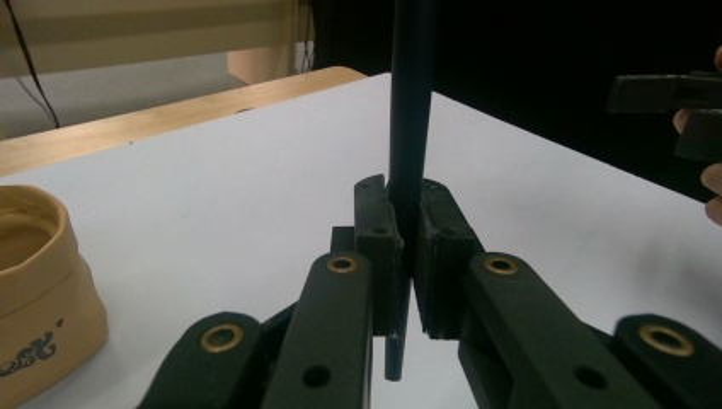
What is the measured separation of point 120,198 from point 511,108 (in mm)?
874

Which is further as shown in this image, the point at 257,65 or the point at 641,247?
the point at 257,65

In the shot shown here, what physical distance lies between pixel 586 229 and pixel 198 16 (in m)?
1.613

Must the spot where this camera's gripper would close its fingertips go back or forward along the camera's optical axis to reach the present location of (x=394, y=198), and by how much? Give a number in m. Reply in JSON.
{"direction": "back", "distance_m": 0.022}

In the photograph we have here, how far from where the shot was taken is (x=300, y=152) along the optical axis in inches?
14.76

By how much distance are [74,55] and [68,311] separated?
1.471 meters

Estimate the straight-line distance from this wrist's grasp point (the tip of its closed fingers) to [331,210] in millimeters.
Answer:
199

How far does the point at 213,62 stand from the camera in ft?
7.660

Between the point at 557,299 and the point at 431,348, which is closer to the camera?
the point at 557,299

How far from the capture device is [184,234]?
0.872ft

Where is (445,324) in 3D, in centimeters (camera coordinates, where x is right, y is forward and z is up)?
(2.0, 8.6, -2.8)

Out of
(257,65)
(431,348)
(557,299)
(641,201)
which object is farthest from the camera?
(257,65)

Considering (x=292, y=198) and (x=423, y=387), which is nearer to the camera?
(x=423, y=387)

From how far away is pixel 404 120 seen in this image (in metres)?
0.082

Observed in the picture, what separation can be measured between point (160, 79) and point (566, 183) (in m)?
2.241

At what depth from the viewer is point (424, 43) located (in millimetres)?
75

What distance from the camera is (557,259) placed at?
0.303m

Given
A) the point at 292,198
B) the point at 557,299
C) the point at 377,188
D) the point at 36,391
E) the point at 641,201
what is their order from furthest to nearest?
the point at 641,201 > the point at 292,198 > the point at 36,391 > the point at 377,188 > the point at 557,299

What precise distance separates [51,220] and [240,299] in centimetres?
10.5

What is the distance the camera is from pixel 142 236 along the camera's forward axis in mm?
258

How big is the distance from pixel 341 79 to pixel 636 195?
43.2cm

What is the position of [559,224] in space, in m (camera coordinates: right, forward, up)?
(0.184, 0.342, -0.018)

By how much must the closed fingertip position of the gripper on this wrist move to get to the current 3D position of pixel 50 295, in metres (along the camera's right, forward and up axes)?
(-0.140, 0.040, -0.031)

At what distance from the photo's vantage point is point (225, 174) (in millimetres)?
328

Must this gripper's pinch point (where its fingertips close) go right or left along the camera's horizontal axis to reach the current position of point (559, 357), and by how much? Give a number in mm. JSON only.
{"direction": "right", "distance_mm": 18}

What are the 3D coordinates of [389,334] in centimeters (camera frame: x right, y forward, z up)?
(0.7, 8.6, -3.0)

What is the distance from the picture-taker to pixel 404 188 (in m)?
0.089
